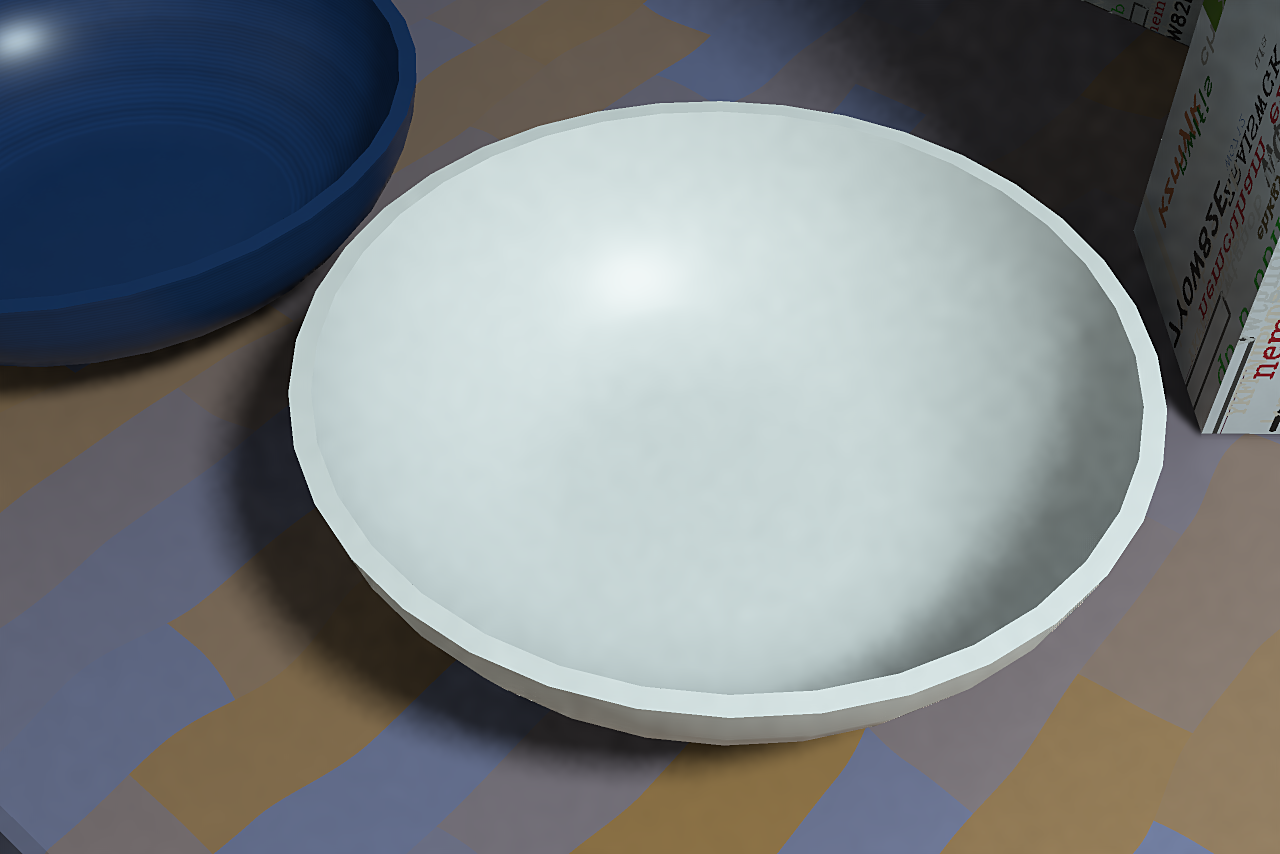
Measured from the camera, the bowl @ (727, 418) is 9 inches away.
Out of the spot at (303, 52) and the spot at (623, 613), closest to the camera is the spot at (623, 613).
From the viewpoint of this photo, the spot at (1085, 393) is 8 inches away.
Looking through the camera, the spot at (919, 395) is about 9 inches away.
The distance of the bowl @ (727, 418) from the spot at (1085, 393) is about 2 inches.
